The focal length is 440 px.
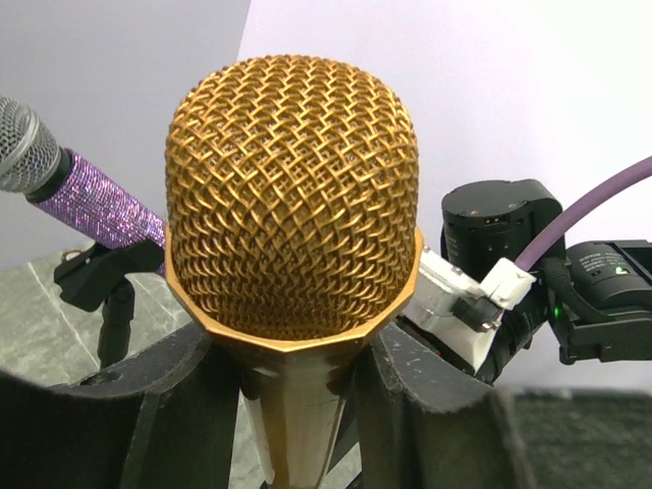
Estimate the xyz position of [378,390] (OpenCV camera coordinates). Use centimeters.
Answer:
(1.0, 2.8, 8.4)

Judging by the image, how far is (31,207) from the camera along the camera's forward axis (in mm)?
558

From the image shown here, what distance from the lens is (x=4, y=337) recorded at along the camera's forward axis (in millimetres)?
481

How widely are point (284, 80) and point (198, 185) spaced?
0.02 m

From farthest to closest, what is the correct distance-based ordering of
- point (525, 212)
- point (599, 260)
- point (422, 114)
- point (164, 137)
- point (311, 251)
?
point (164, 137) > point (422, 114) > point (599, 260) > point (525, 212) > point (311, 251)

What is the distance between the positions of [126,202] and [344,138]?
10.91 inches

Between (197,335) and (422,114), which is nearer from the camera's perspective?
(197,335)

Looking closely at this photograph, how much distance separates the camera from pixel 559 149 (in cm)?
60.4

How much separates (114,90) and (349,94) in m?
0.62

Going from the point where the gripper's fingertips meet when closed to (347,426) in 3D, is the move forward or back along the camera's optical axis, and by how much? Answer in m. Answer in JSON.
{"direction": "forward", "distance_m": 0.120}

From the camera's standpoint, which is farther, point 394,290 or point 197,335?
point 197,335

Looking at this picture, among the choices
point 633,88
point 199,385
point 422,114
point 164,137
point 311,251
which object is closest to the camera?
point 311,251

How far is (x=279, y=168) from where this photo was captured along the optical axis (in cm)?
5.9

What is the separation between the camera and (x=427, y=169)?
688mm

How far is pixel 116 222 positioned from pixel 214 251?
26.2cm

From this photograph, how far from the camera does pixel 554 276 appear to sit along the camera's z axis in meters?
0.28

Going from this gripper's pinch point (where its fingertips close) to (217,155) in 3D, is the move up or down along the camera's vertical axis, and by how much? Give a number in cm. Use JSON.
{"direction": "up", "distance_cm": 3.1}

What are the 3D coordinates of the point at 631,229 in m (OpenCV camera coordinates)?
(0.414, -0.020, 0.597)

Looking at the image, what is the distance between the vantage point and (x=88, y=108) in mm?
563

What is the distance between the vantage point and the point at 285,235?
6.1 centimetres

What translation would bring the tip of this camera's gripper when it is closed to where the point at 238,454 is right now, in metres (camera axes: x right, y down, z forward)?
(-0.084, 0.205, 0.313)

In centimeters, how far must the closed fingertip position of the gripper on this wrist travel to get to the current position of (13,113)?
19.6

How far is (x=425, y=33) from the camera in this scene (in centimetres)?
63.1

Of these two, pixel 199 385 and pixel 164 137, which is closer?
pixel 199 385

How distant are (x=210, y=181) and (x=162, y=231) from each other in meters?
0.29

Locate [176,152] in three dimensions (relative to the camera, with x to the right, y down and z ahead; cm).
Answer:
(-2.2, -1.3, 6.4)

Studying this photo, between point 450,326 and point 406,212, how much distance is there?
0.16 m
